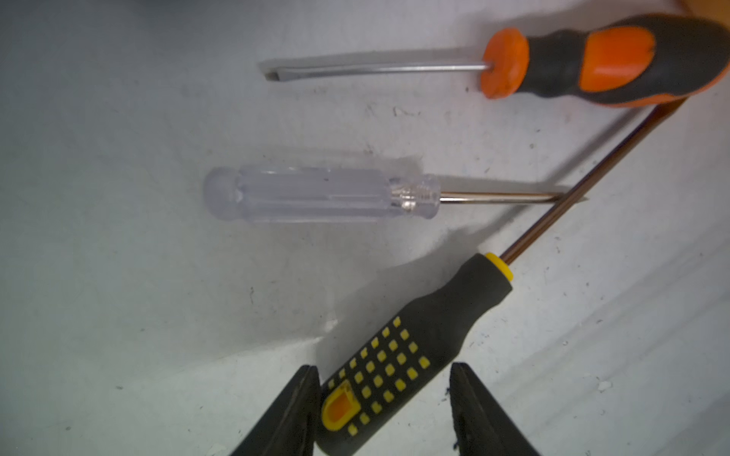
When the orange screwdriver near (652, 59) is spotted before the black-and-yellow screwdriver near (416, 342) during a straight side-to-side glance across the photo, toward which side, left or right, is the glance moving?
A) right
B) left
Answer:
B)
If the camera photo were rotated 180 degrees, which side of the orange screwdriver near (652, 59) would the black-and-yellow screwdriver near (416, 342) appear on: right or left?
A) left
B) right
Answer:
B)
